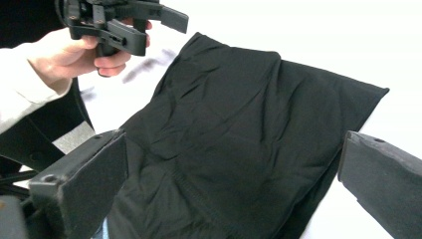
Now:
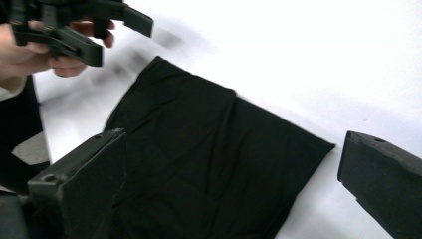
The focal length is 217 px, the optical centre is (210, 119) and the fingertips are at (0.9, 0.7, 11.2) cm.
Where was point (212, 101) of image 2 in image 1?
[257, 64]
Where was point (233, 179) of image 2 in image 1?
[289, 125]
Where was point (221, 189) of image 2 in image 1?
[278, 135]
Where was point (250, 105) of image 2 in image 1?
[296, 64]
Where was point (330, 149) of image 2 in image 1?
[385, 93]
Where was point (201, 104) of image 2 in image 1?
[246, 68]
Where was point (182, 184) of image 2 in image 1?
[237, 136]
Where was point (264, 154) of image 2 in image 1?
[317, 102]
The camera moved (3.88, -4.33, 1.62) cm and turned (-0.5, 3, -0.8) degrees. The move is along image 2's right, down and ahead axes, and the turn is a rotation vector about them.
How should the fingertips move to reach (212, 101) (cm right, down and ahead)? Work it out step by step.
Same point in image 1: (257, 64)
Lens distortion: small
Without the rotation = (257, 64) rotated by (0.5, -3, 0.8) degrees = (246, 63)
Shift in y = 63 - 101 = -38 px
Pixels from centre = 63 - 119 = -56 px
Depth = (focal length * move down - pixels from centre * move ahead) / shift = (217 * (-4.33) - (-56) * 1.62) / (-38) = (-939.61 - (-90.72)) / (-38) = -848.89 / (-38) = 22.3 cm
Right of the camera = (x - centre x) * depth / focal length = (212 - 210) * 22.3 / 217 = 0.2 cm
Down from the camera = (y - centre y) * depth / focal length = (101 - 119) * 22.3 / 217 = -1.8 cm
Offset = (right, down, depth) - fingertips = (0.2, -1.8, 22.3) - (0.9, 0.7, 11.2) = (-0.7, -2.5, 11.1) cm
Between the fingers? no
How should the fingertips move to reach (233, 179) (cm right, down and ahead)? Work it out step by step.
Same point in image 1: (289, 125)
Lens distortion: small
Without the rotation = (289, 125) rotated by (0.5, -3, 0.8) degrees = (276, 124)
Shift in y = 124 - 179 = -55 px
Pixels from centre = 124 - 119 = 5 px
Depth = (focal length * move down - pixels from centre * move ahead) / shift = (217 * (-4.33) - 5 * 1.62) / (-55) = (-939.61 - 8.1) / (-55) = -947.71 / (-55) = 17.2 cm
Right of the camera = (x - centre x) * depth / focal length = (233 - 210) * 17.2 / 217 = 1.8 cm
Down from the camera = (y - centre y) * depth / focal length = (179 - 119) * 17.2 / 217 = 4.8 cm
Offset = (right, down, depth) - fingertips = (1.8, 4.8, 17.2) - (0.9, 0.7, 11.2) = (0.9, 4.1, 6.0) cm
Between the fingers? no
